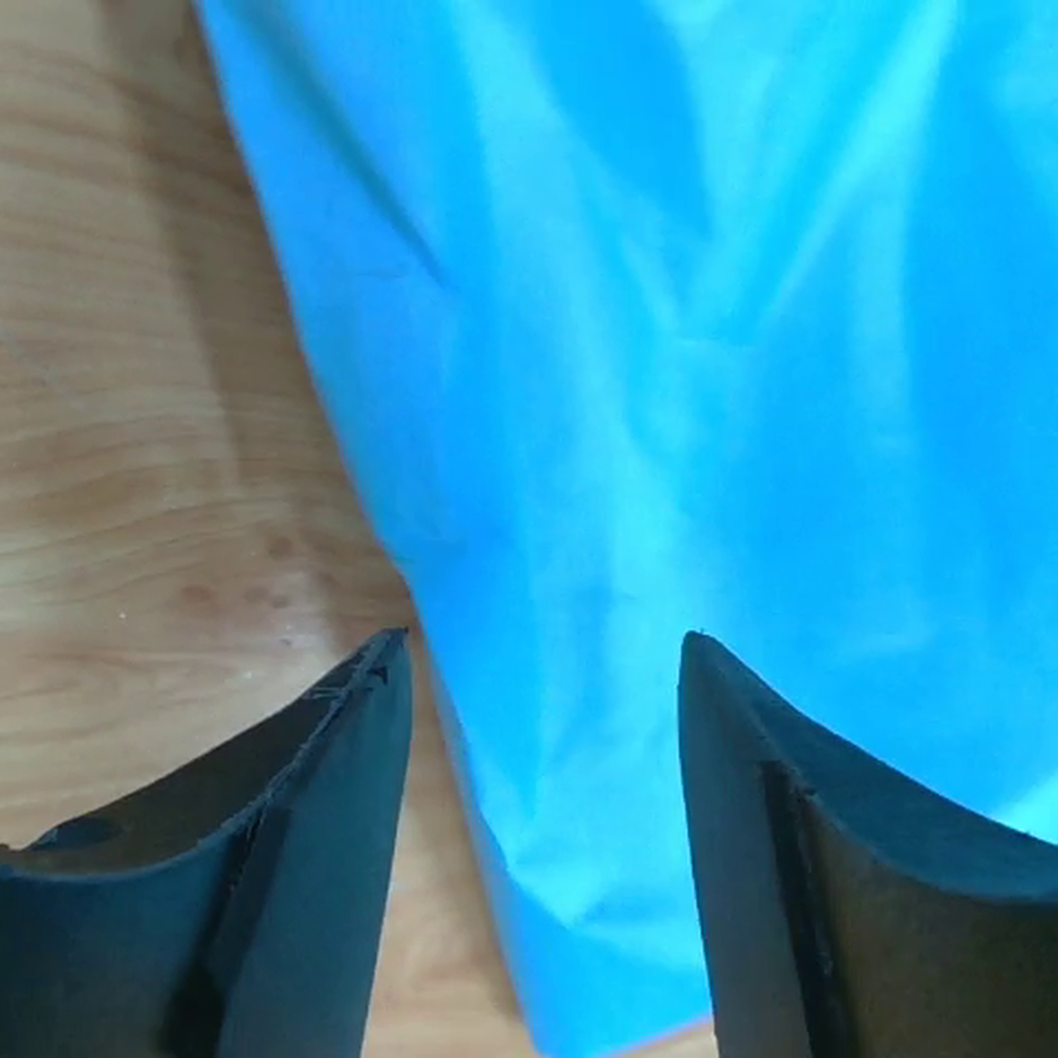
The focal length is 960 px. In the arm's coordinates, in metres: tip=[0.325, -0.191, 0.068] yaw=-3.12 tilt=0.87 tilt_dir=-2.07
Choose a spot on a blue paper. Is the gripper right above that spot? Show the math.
Blue paper: at (776, 276)
Where the gripper would land: (476, 617)
Error right in the picture ~ 0.059 m
Error up in the picture ~ 0.061 m
Picture right, in the arm's axes = (cos(yaw), sin(yaw)) = (cos(-3.12), sin(-3.12)) = (-1.000, -0.022)
Picture up, in the arm's axes = (-sin(yaw), cos(yaw)) = (0.022, -1.000)
Move = error right * picture right + error up * picture up = 0.059 * (-1.000, -0.022) + 0.061 * (0.022, -1.000) = (-0.058, -0.062) m
Goal = tip + move = (0.325, -0.191) + (-0.058, -0.062) = (0.267, -0.253) m
Distance to move = sqrt((-0.058)**2 + (-0.062)**2) = 0.085 m
Lined up (within 0.02 m)? 0.085 >= 0.02, so no
